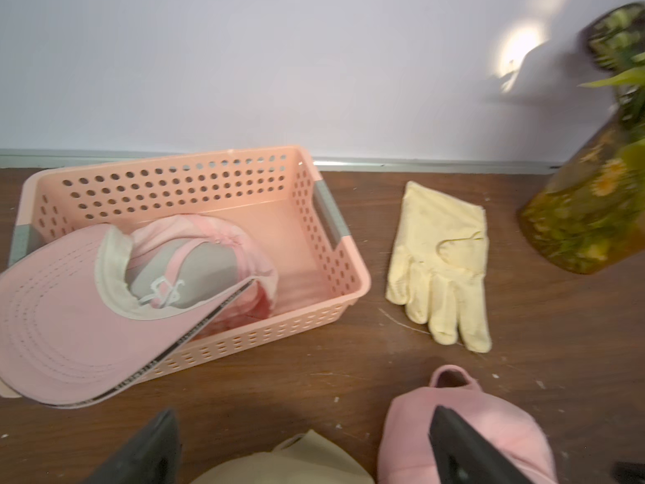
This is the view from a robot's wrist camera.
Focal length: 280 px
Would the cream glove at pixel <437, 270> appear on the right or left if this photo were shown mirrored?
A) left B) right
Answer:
A) left
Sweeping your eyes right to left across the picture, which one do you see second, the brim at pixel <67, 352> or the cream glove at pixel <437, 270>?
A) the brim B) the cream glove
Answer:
A) the brim
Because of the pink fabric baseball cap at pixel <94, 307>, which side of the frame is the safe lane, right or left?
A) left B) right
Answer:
B) right
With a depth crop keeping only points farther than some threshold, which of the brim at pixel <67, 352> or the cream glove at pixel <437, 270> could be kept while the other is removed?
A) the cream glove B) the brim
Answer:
A) the cream glove
